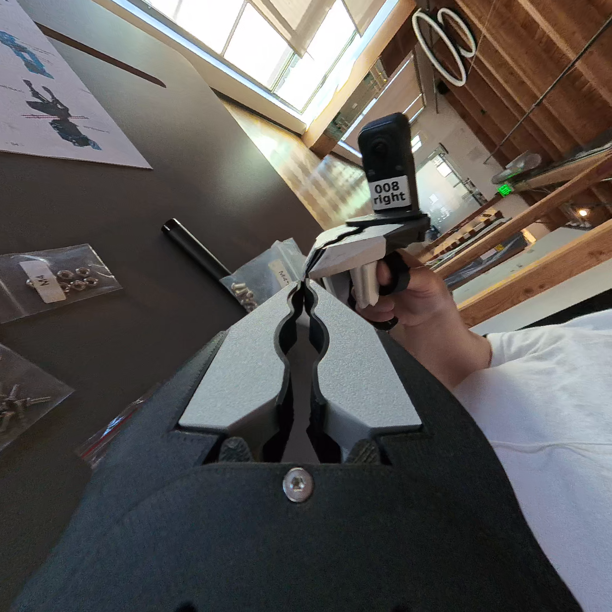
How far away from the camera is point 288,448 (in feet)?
0.663

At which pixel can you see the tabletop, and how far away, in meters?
[159,205], 0.255 meters

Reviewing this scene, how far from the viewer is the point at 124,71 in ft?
1.145

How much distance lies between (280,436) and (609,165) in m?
4.902

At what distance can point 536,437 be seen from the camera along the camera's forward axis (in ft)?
0.659

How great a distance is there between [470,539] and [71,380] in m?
0.182

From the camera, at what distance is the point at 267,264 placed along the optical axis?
18.0 cm

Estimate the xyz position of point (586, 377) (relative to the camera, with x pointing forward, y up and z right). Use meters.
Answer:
(0.219, -0.061, 0.239)

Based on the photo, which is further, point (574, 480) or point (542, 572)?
point (574, 480)

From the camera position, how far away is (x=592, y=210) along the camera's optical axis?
15.504ft

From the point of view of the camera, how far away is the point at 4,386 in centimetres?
12.2

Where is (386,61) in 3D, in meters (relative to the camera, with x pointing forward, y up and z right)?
(4.986, 4.744, 1.557)

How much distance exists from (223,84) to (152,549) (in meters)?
4.904

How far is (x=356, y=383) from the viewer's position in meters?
0.075

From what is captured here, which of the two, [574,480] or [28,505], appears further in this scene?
[574,480]

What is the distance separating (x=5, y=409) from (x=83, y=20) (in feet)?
1.717

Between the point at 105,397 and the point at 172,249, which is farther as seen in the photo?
the point at 172,249

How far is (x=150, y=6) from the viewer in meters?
2.684
